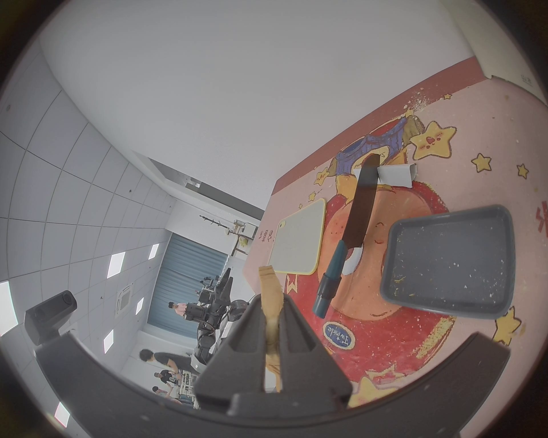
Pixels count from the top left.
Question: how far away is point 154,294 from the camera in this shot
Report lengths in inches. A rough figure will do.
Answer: 175 inches

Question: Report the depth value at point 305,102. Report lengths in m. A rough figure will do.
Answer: 0.36 metres

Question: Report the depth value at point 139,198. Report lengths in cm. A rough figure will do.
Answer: 252 centimetres

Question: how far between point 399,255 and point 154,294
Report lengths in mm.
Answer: 7096 millimetres

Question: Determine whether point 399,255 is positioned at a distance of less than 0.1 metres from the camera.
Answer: no

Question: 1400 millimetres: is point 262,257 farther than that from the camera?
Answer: no

